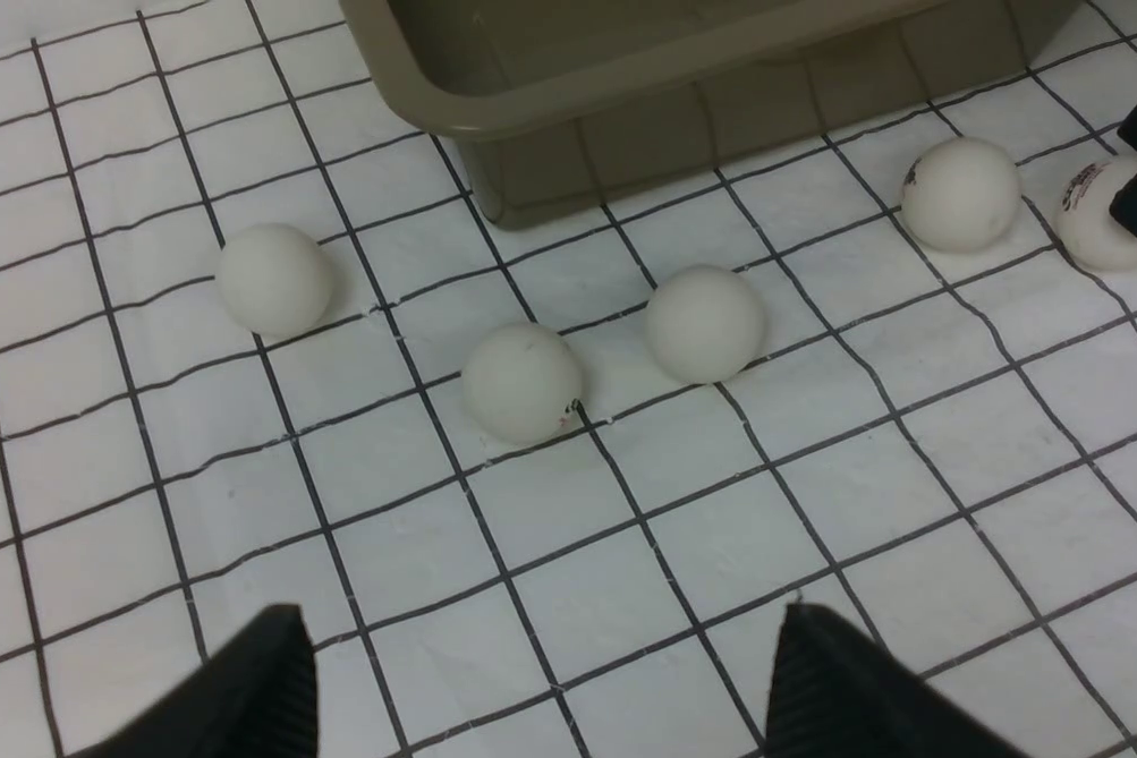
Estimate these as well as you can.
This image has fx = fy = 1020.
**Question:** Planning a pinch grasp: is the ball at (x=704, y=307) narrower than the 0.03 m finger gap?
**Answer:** No.

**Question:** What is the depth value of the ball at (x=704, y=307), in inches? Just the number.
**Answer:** 13.4

